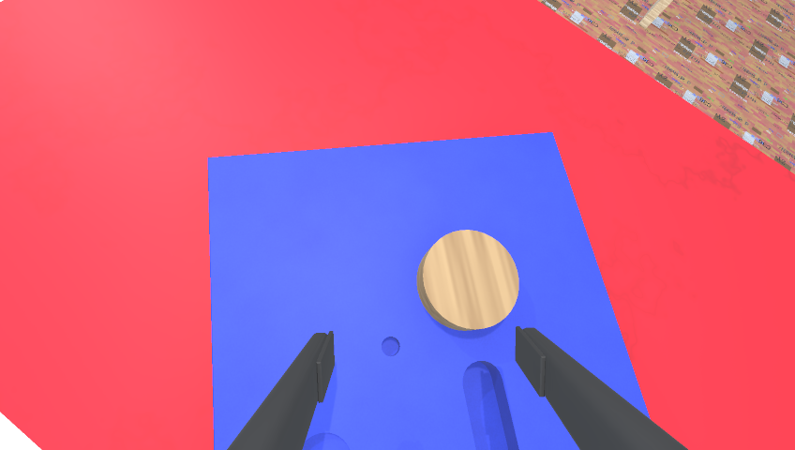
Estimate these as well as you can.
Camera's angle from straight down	21°
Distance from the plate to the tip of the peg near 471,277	0.015 m
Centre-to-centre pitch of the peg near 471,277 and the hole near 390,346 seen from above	0.047 m
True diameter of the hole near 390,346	0.009 m
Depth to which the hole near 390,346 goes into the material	0.005 m
